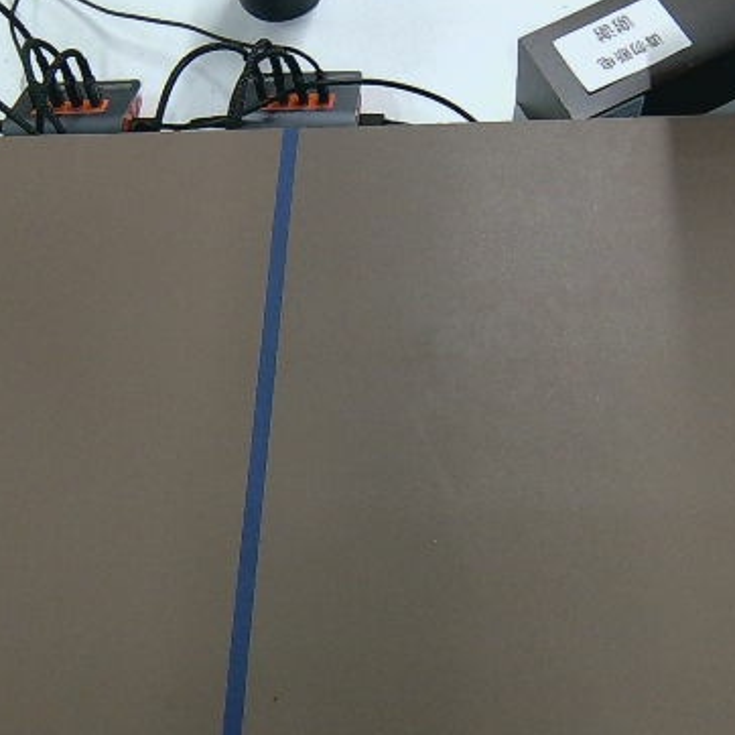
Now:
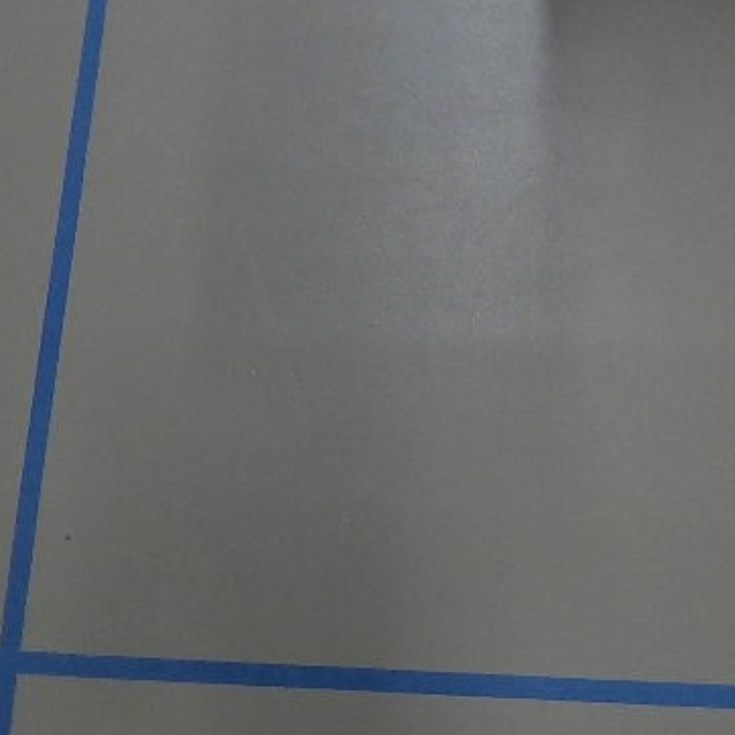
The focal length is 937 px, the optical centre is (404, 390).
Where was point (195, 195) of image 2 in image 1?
[374, 382]
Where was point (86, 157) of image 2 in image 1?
[276, 352]
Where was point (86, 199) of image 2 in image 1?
[278, 389]
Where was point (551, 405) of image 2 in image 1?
[712, 563]
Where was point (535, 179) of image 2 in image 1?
[678, 356]
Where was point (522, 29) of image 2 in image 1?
[655, 225]
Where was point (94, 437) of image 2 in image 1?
[294, 604]
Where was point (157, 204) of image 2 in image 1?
[341, 391]
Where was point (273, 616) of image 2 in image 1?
out of view
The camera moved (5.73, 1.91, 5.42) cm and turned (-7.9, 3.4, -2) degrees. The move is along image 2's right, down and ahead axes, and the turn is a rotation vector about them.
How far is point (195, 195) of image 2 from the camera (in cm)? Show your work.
In image 1: (374, 382)
Lens distortion: small
Without the rotation = (374, 382) rotated by (7.9, -3.4, 2) degrees = (320, 249)
Shift in x = 320 - 195 = 125 px
Pixels from centre = 320 - 404 = -84 px
Depth = (focal length * move right - pixels from centre * move ahead) / shift = (937 * 5.73 - (-84) * 5.42) / 125 = (5369.01 - (-455.28)) / 125 = 5824.29 / 125 = 46.6 cm
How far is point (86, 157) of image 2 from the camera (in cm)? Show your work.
In image 1: (276, 352)
Lens distortion: small
Without the rotation = (276, 352) rotated by (7.9, -3.4, 2) degrees = (220, 214)
Shift in x = 220 - 86 = 134 px
Pixels from centre = 220 - 404 = -184 px
Depth = (focal length * move right - pixels from centre * move ahead) / shift = (937 * 5.73 - (-184) * 5.42) / 134 = (5369.01 - (-997.28)) / 134 = 6366.29 / 134 = 47.5 cm
